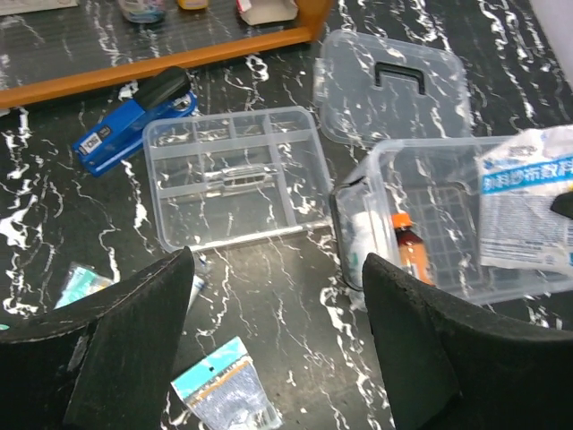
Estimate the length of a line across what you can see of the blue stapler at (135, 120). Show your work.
Actual span ≈ 14.3 cm
Edge pixels: (79, 159), (190, 82)
Span in pixels = √((190 - 79)² + (159 - 82)²) = 135 px
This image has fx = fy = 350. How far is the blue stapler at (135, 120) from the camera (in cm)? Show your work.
Depth = focal length × actual span / span in pixels = 350 × 14.3 / 135 = 37.1 cm
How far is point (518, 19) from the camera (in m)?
0.61
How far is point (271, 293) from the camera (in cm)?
39.8
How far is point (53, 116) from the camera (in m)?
0.40
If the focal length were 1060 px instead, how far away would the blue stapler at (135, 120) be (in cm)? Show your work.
Depth = focal length × actual span / span in pixels = 1060 × 14.3 / 135 = 112.3 cm
